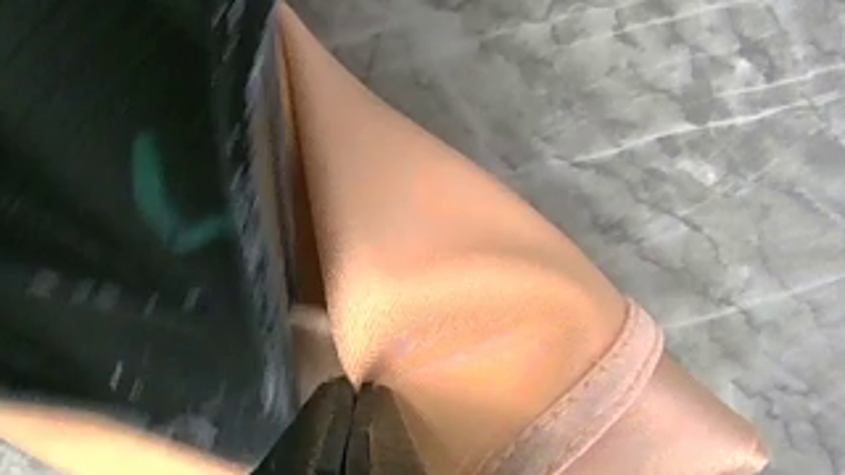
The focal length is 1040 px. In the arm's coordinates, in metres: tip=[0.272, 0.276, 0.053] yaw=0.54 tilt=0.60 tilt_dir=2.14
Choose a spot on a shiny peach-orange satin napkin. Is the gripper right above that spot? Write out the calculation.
Shiny peach-orange satin napkin: at (555, 418)
Where the gripper would land: (368, 321)
Gap right in the image: about 0.029 m
Gap up in the image: about 0.001 m
Image right, in the arm's axes = (cos(yaw), sin(yaw)) = (cos(0.54), sin(0.54)) = (0.858, 0.514)
Image up, in the arm's axes = (-sin(yaw), cos(yaw)) = (-0.514, 0.858)
Move = gap right * image right + gap up * image up = 0.029 * (0.858, 0.514) + 0.001 * (-0.514, 0.858) = (0.024, 0.016) m
New position = tip + move = (0.272, 0.276) + (0.024, 0.016) = (0.296, 0.292) m
Distance to move = sqrt(0.024^2 + 0.016^2) = 0.029 m
Lined up (within 0.02 m)? 0.029 >= 0.02, so no
